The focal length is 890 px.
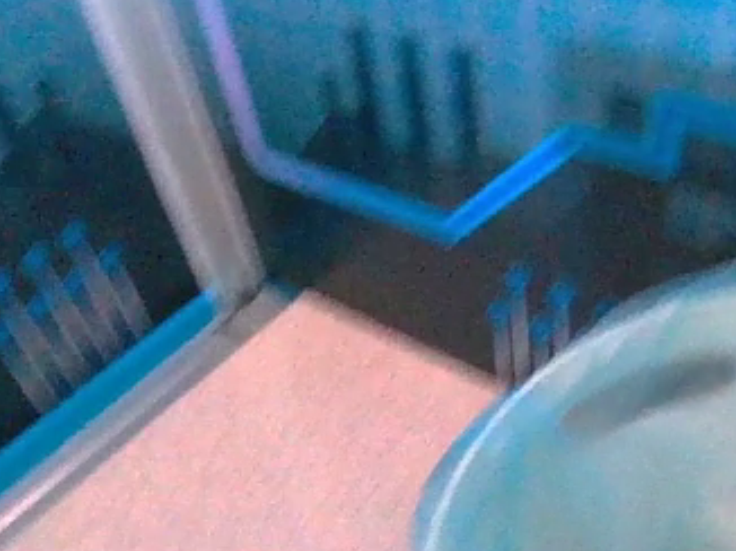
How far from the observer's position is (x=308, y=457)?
695 mm

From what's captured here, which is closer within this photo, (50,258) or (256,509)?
(256,509)

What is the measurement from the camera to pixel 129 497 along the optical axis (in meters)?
0.70

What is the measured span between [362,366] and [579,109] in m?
0.34

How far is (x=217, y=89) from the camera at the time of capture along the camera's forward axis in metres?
0.74

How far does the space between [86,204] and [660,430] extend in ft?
1.83

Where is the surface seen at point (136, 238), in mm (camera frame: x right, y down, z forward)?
(-207, -33, 818)

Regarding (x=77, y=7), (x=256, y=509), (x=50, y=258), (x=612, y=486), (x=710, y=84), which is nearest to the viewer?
(x=612, y=486)

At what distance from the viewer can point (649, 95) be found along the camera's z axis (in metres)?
0.46

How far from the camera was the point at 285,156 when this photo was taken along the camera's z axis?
733 mm

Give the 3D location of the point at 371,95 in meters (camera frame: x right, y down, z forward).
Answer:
(0.003, -0.122, 0.614)

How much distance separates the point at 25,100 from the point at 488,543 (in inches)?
21.86

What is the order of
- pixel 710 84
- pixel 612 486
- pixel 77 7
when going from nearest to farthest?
pixel 612 486
pixel 710 84
pixel 77 7

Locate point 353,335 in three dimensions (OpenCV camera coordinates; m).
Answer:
(-0.012, 0.054, 0.794)

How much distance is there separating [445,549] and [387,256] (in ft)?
1.50

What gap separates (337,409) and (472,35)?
1.100ft

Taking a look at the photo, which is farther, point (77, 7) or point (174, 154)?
point (174, 154)

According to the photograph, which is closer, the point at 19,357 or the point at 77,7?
the point at 77,7

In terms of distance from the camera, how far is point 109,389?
2.731 ft

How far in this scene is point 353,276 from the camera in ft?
2.53

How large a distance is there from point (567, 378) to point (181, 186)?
568mm

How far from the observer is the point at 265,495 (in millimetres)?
673

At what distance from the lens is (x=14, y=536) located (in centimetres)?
70.6
